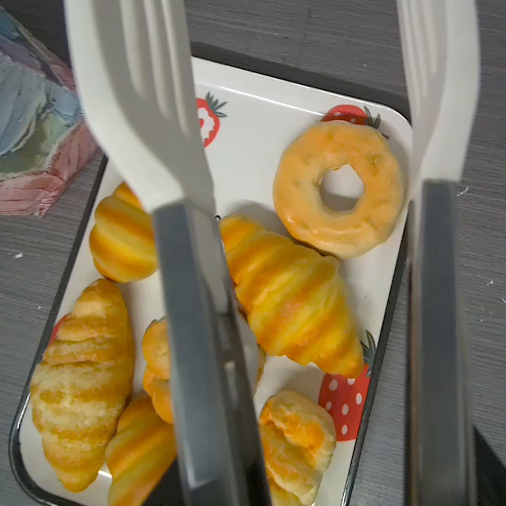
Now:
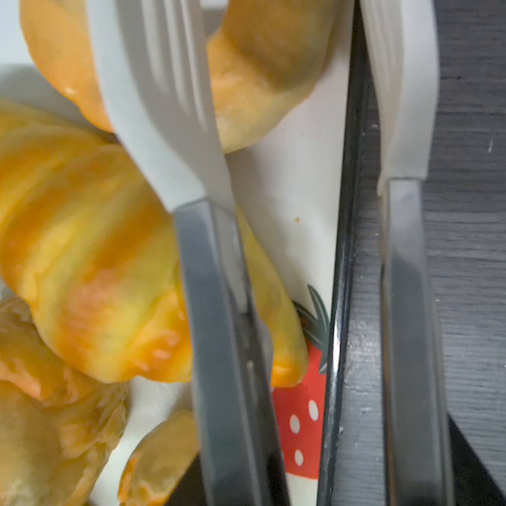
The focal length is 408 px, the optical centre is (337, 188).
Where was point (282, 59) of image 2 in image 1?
[380, 225]
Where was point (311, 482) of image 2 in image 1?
[350, 444]
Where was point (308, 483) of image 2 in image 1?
[348, 445]
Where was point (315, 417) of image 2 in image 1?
[359, 403]
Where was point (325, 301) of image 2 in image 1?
[375, 338]
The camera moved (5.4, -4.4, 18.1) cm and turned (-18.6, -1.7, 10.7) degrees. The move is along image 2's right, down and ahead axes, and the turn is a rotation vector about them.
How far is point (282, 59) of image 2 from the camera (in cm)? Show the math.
In image 1: (380, 225)
Lens distortion: small, but non-square pixels can throw off triangulation
Depth by eye ≈ 12.3 cm
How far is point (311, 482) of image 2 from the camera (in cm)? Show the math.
In image 1: (350, 444)
Lens distortion: small, but non-square pixels can throw off triangulation
Depth by eye ≈ 16.7 cm
